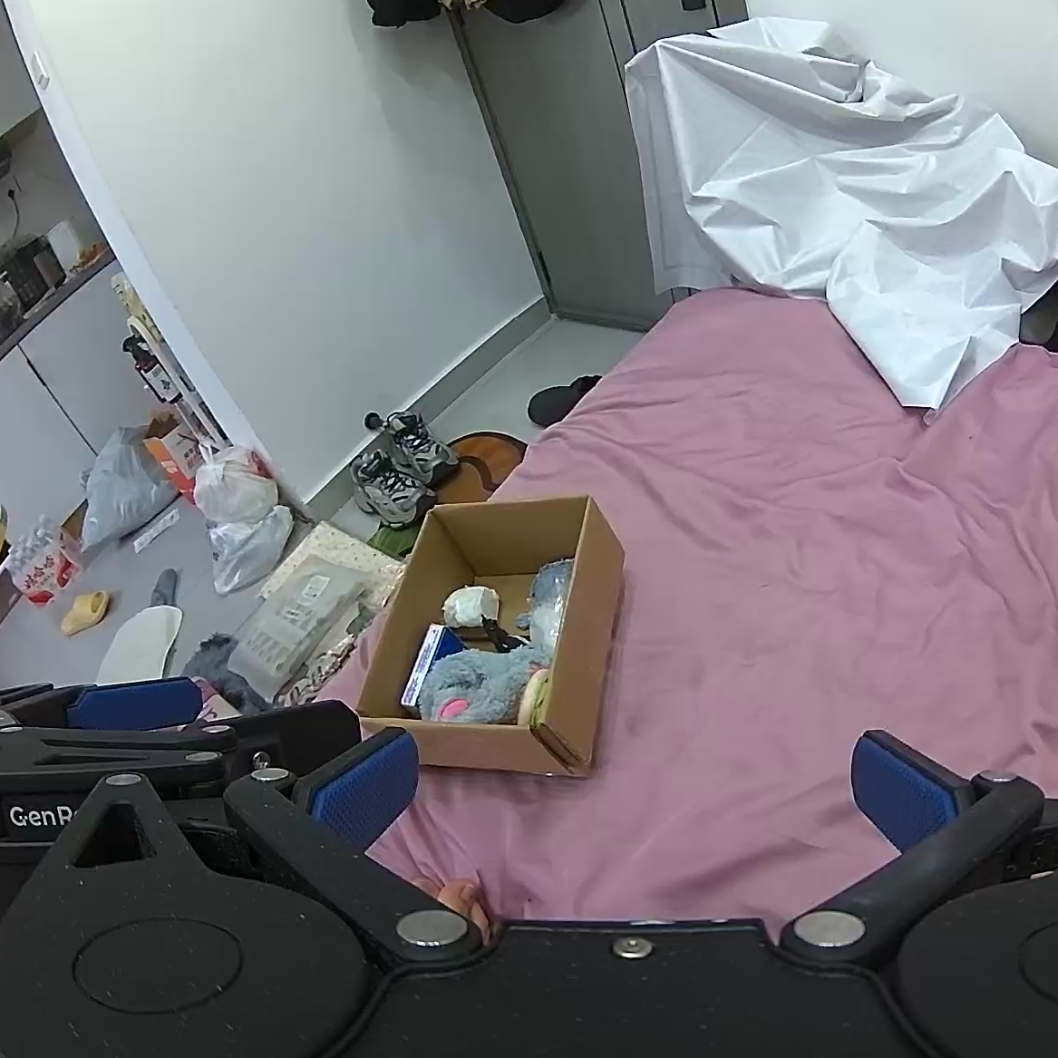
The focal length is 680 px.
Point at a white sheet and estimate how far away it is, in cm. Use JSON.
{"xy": [797, 170], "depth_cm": 81.8}
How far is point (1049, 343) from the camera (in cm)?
71.5
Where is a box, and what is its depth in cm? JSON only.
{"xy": [500, 543], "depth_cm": 58.6}
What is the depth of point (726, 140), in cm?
80.3
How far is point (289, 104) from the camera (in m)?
1.047
